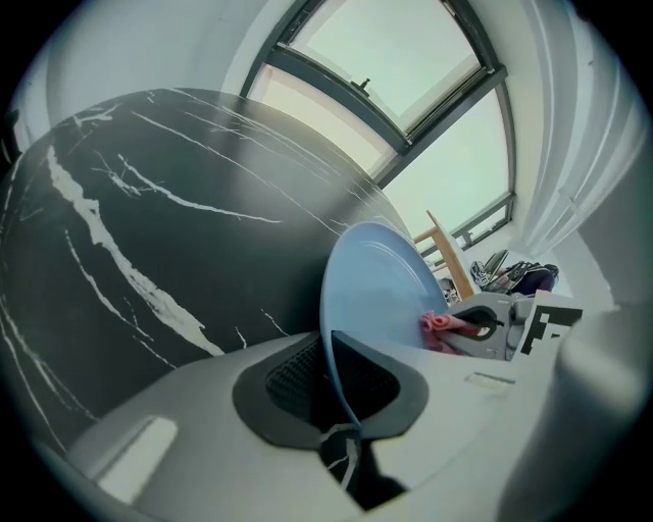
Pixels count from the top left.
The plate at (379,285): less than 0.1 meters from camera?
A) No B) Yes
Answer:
A
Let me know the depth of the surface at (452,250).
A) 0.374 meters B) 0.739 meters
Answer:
B
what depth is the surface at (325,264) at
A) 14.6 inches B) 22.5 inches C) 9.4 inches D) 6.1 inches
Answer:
D
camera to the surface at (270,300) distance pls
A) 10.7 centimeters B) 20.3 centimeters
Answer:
A
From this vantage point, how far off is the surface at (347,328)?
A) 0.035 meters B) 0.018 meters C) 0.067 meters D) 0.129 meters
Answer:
D
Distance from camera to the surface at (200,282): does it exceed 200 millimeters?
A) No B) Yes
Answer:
A
